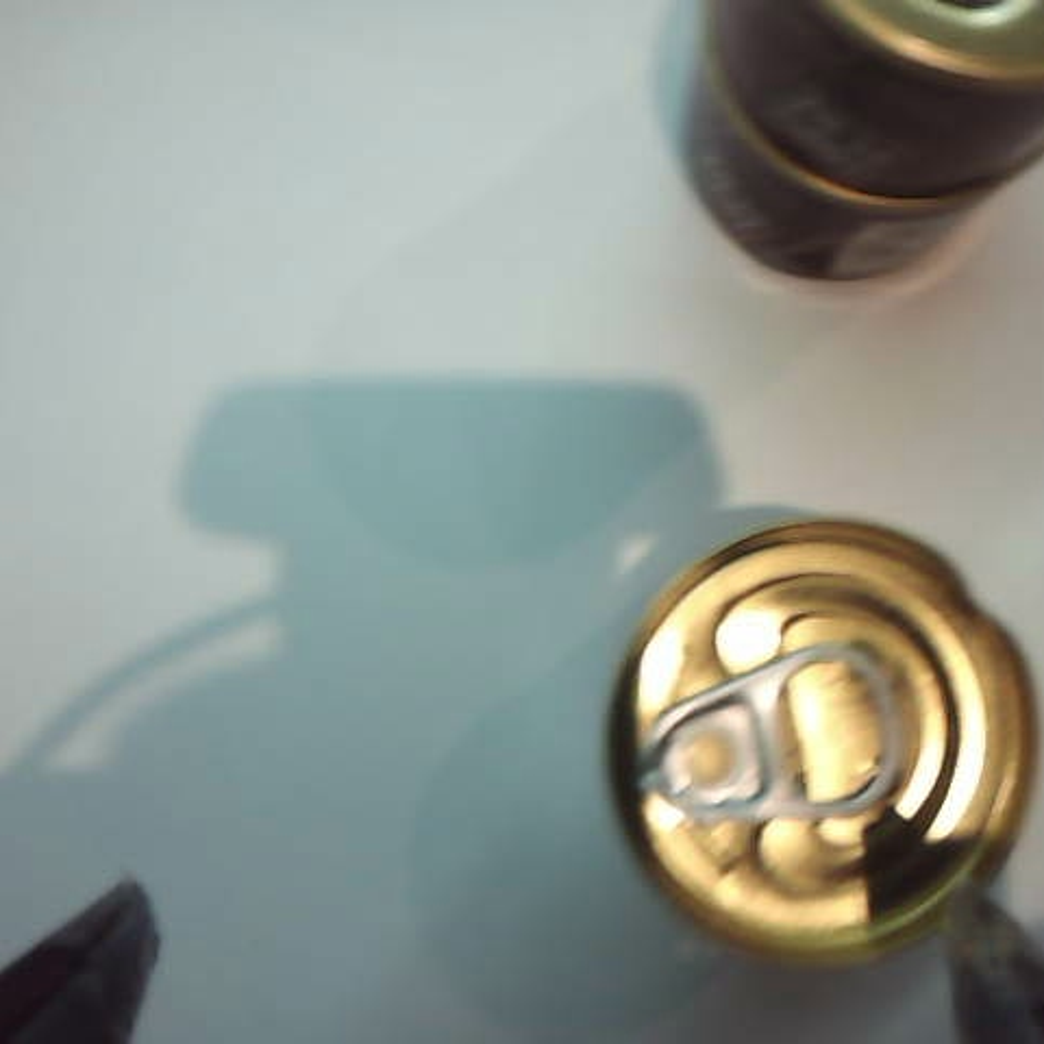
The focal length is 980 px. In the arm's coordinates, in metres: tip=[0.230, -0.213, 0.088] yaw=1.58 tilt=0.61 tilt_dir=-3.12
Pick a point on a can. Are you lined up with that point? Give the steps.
Can: at (825, 716)
Where the gripper would land if lowered straight down: (587, 800)
Gap right in the picture: about 0.032 m
Gap up in the picture: about 0.018 m
Picture right, in the arm's axes = (cos(yaw), sin(yaw)) = (cos(1.58), sin(1.58)) = (-0.009, 1.000)
Picture up, in the arm's axes = (-sin(yaw), cos(yaw)) = (-1.000, -0.009)
Move = gap right * picture right + gap up * picture up = 0.032 * (-0.009, 1.000) + 0.018 * (-1.000, -0.009) = (-0.018, 0.032) m
Target = tip + move = (0.230, -0.213) + (-0.018, 0.032) = (0.212, -0.181) m
Length of the move = sqrt((-0.018)^2 + 0.032^2) = 0.037 m
Lined up (within 0.02 m)? 0.037 >= 0.02, so no
